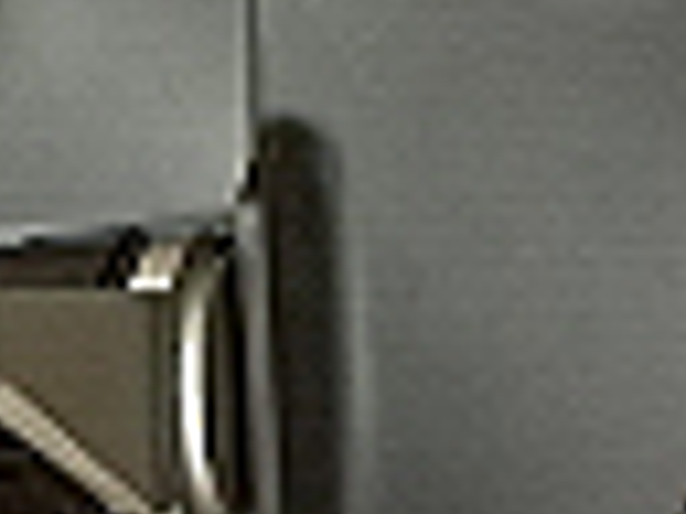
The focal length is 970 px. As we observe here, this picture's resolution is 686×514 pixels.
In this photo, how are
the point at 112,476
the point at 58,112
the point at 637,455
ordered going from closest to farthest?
the point at 112,476 → the point at 637,455 → the point at 58,112

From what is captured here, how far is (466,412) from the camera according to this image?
15.37 inches

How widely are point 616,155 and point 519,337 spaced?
0.08 m

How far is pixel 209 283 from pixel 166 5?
18.8 cm

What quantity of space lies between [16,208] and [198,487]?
0.656 feet

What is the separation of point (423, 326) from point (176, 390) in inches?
4.12

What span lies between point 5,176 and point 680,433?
13.10 inches

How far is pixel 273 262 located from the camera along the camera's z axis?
1.315 ft

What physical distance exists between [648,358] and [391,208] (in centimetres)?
11.3

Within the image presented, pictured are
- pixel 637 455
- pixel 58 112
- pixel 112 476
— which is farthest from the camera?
pixel 58 112

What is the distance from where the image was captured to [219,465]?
1.190 feet

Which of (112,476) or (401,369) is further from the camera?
(401,369)

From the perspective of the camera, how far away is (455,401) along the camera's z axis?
391mm

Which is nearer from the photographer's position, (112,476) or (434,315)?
(112,476)

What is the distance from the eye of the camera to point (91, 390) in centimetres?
30.3

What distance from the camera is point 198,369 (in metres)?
0.35

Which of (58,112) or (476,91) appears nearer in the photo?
(476,91)

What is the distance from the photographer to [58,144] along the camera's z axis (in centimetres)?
48.2

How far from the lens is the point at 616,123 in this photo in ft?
1.33

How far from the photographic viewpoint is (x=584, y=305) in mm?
395

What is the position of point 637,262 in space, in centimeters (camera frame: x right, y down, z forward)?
(11.3, 0.2, 39.6)

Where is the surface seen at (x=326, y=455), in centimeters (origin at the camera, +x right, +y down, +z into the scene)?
(-0.7, 7.8, 38.8)

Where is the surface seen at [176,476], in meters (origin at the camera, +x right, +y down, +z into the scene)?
(-0.061, 0.080, 0.351)
